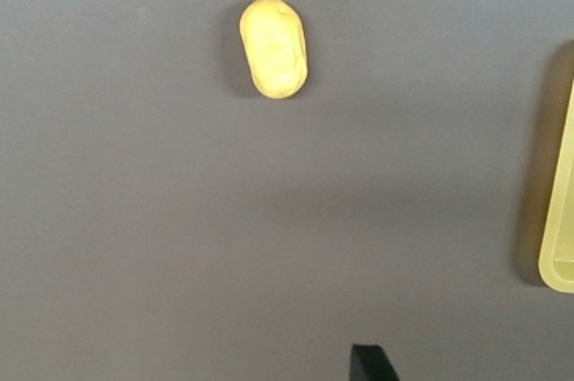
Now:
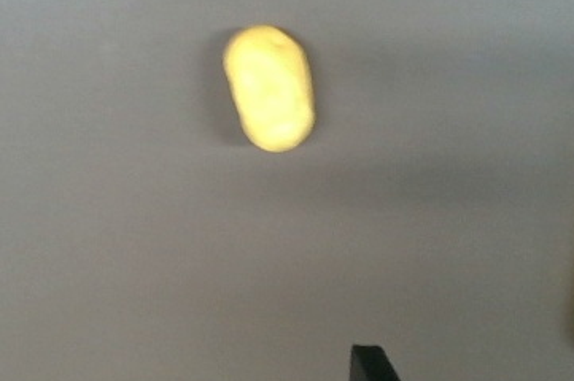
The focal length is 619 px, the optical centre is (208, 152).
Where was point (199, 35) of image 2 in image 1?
[218, 5]
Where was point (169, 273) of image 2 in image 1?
[184, 204]
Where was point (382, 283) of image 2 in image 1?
[360, 217]
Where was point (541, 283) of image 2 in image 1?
[489, 221]
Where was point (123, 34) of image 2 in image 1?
[156, 2]
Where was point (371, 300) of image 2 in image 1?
[350, 232]
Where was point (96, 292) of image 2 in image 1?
[122, 219]
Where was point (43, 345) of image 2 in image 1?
[75, 265]
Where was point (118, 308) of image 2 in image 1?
[140, 234]
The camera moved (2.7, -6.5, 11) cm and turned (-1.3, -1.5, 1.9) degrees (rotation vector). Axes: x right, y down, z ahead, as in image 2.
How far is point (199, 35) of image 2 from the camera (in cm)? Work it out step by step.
Same point in image 1: (218, 5)
Lens distortion: small
With the camera's turn undone = (218, 5) rotated by (1.3, 1.5, -1.9) degrees = (229, -11)
Shift in y = -11 - 35 = -46 px
Pixels from centre = -11 - 152 = -163 px
Depth = (focal length * move down - pixels from centre * move ahead) / shift = (619 * (-6.5) - (-163) * 11) / (-46) = (-4023.5 - (-1793)) / (-46) = -2230.5 / (-46) = 48.5 cm
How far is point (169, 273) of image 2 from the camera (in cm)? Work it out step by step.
Same point in image 1: (184, 204)
Lens distortion: small
With the camera's turn undone = (184, 204) rotated by (1.3, 1.5, -1.9) degrees = (202, 190)
Shift in y = 190 - 273 = -83 px
Pixels from centre = 190 - 152 = 38 px
Depth = (focal length * move down - pixels from centre * move ahead) / shift = (619 * (-6.5) - 38 * 11) / (-83) = (-4023.5 - 418) / (-83) = -4441.5 / (-83) = 53.5 cm
